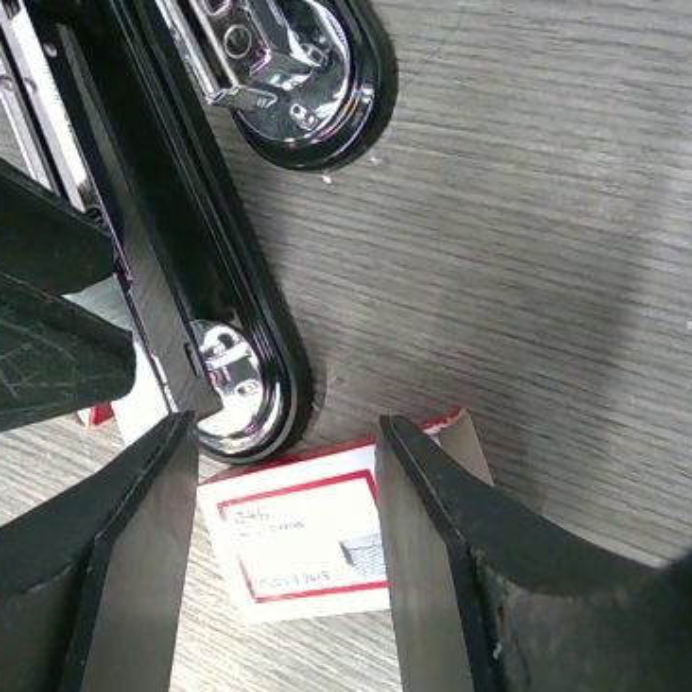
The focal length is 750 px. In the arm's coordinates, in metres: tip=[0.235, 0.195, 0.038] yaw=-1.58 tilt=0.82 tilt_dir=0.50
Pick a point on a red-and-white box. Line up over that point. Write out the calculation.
Red-and-white box: at (297, 543)
Going straight down, the gripper lands at: (343, 398)
Gap right in the picture ~ -0.006 m
Gap up in the picture ~ -0.032 m
Picture right, in the arm's axes = (cos(yaw), sin(yaw)) = (cos(-1.58), sin(-1.58)) = (-0.009, -1.000)
Picture up, in the arm's axes = (-sin(yaw), cos(yaw)) = (1.000, -0.009)
Move = gap right * picture right + gap up * picture up = -0.006 * (-0.009, -1.000) + (-0.032) * (1.000, -0.009) = (-0.032, 0.006) m
Target = tip + move = (0.235, 0.195) + (-0.032, 0.006) = (0.203, 0.201) m
Length of the move = sqrt((-0.032)**2 + 0.006**2) = 0.033 m
Already lined up (within 0.02 m)? 0.033 >= 0.02, so no
